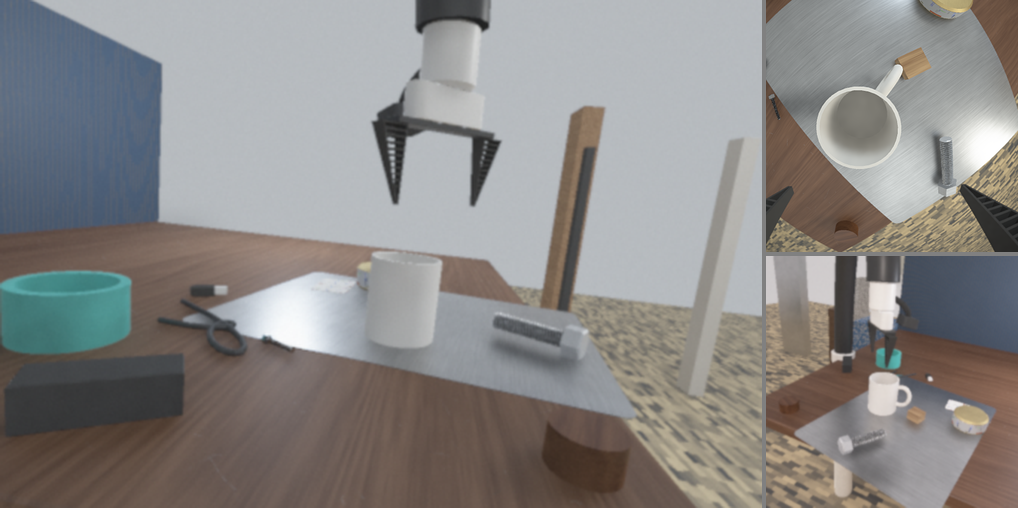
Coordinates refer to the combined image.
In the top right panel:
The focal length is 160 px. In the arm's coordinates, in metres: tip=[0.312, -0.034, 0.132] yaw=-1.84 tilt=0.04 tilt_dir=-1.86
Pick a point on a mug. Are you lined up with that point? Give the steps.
Mug: at (860, 124)
Where the gripper would land: (871, 129)
Error right in the image ~ -0.015 m
Error up in the image ~ 0.008 m
Image right, in the arm's axes = (cos(yaw), sin(yaw)) = (cos(-1.84), sin(-1.84)) = (-0.266, -0.964)
Image up, in the arm's axes = (-sin(yaw), cos(yaw)) = (0.964, -0.266)
Move = error right * image right + error up * image up = -0.015 * (-0.266, -0.964) + 0.008 * (0.964, -0.266) = (0.012, 0.012) m
New position = tip + move = (0.312, -0.034) + (0.012, 0.012) = (0.324, -0.022) m
Distance to move = sqrt(0.012**2 + 0.012**2) = 0.017 m
Lined up (within 0.02 m)? 0.017 < 0.02, so yes
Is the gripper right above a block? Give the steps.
Block: at (913, 63)
Where the gripper would land: (871, 129)
Error right in the image ~ 0.053 m
Error up in the image ~ 0.090 m
Image right, in the arm's axes = (cos(yaw), sin(yaw)) = (cos(-1.84), sin(-1.84)) = (-0.266, -0.964)
Image up, in the arm's axes = (-sin(yaw), cos(yaw)) = (0.964, -0.266)
Move = error right * image right + error up * image up = 0.053 * (-0.266, -0.964) + 0.090 * (0.964, -0.266) = (0.073, -0.075) m
New position = tip + move = (0.312, -0.034) + (0.073, -0.075) = (0.385, -0.109) m
Distance to move = sqrt(0.073**2 + (-0.075)**2) = 0.105 m
Lined up (within 0.02 m)? 0.105 >= 0.02, so no
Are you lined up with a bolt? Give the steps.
Bolt: at (946, 168)
Where the gripper would land: (871, 129)
Error right in the image ~ 0.113 m
Error up in the image ~ -0.058 m
Image right, in the arm's axes = (cos(yaw), sin(yaw)) = (cos(-1.84), sin(-1.84)) = (-0.266, -0.964)
Image up, in the arm's axes = (-sin(yaw), cos(yaw)) = (0.964, -0.266)
Move = error right * image right + error up * image up = 0.113 * (-0.266, -0.964) + (-0.058) * (0.964, -0.266) = (-0.086, -0.094) m
New position = tip + move = (0.312, -0.034) + (-0.086, -0.094) = (0.226, -0.128) m
Distance to move = sqrt((-0.086)**2 + (-0.094)**2) = 0.127 m
Lined up (within 0.02 m)? 0.127 >= 0.02, so no
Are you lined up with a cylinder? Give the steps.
Cylinder: at (846, 232)
Where the gripper would land: (871, 129)
Error right in the image ~ -0.051 m
Error up in the image ~ -0.190 m
Image right, in the arm's axes = (cos(yaw), sin(yaw)) = (cos(-1.84), sin(-1.84)) = (-0.266, -0.964)
Image up, in the arm's axes = (-sin(yaw), cos(yaw)) = (0.964, -0.266)
Move = error right * image right + error up * image up = -0.051 * (-0.266, -0.964) + (-0.190) * (0.964, -0.266) = (-0.170, 0.100) m
New position = tip + move = (0.312, -0.034) + (-0.170, 0.100) = (0.142, 0.066) m
Distance to move = sqrt((-0.170)**2 + 0.100**2) = 0.197 m
Lined up (within 0.02 m)? 0.197 >= 0.02, so no
